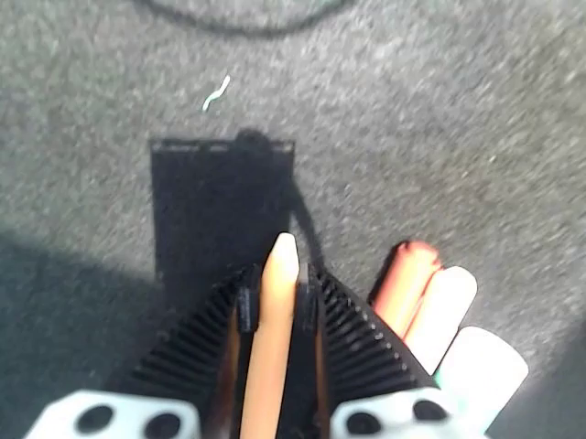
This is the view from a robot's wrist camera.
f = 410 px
Camera distance of the orange pen at 276,312? Answer: Roughly 12.3 cm.
is the camera less than 20 cm away from the red pen at 407,279
Return a boolean. Answer: True
Does the gap between the lens and the point at 328,359 exceed 5 cm? Return a boolean. Answer: True
Is the point at 74,207 more than 30 cm from where the picture was taken? Return a boolean. Answer: False
The point at 236,142 is how far from the camera? Answer: Roughly 11.9 cm.
What distance is the point at 399,39 from the camera at? Answer: Roughly 11.1 cm.
Length of the straight line joining the red pen at 407,279 and the orange pen at 276,312? Answer: Roughly 4.1 cm.
At what distance from the camera does the point at 226,75 appear? Answer: Roughly 11.3 cm.
